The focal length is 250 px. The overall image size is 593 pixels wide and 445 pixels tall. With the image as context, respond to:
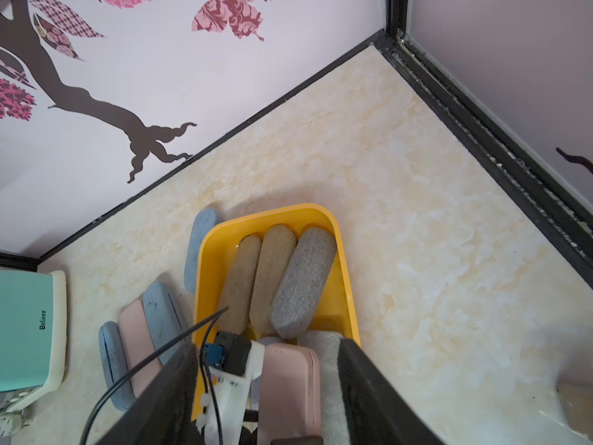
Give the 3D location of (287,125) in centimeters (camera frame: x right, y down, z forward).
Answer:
(-2.4, -20.6, 56.4)

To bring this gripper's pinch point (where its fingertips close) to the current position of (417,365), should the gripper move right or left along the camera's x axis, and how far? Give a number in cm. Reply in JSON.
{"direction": "right", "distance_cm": 16.8}

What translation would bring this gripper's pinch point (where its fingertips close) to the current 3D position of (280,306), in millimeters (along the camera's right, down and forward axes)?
(-15, 62, 263)

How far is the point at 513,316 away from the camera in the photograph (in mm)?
348

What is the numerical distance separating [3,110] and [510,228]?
87.0cm

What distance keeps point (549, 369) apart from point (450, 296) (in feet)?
0.360

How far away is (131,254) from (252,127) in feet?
1.409

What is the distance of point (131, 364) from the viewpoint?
0.450 meters

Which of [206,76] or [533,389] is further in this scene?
[206,76]

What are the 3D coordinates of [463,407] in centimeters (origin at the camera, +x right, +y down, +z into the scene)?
(19.9, 20.9, 33.3)

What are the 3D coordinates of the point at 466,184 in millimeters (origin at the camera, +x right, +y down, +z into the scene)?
(256, -55, 413)

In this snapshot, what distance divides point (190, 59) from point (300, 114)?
9.84 inches

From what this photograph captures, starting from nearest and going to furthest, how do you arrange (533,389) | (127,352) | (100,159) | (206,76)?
(533,389), (127,352), (206,76), (100,159)

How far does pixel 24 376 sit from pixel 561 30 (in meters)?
1.010

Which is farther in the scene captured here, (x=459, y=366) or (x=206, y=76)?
(x=206, y=76)

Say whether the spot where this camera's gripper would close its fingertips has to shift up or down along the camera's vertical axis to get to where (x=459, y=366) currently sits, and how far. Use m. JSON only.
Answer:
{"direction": "down", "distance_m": 0.121}

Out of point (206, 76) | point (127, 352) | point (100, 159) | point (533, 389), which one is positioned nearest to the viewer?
point (533, 389)

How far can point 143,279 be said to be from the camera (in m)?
0.552

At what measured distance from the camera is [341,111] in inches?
20.82

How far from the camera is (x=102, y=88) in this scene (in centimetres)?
44.7

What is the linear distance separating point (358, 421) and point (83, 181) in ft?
2.545

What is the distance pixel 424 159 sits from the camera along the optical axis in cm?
44.3

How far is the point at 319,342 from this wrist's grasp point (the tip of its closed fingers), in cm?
28.5

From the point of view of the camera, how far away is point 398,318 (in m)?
0.381

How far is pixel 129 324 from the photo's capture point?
19.05 inches

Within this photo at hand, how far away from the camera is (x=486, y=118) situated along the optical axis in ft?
1.552

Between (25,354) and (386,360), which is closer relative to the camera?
(386,360)
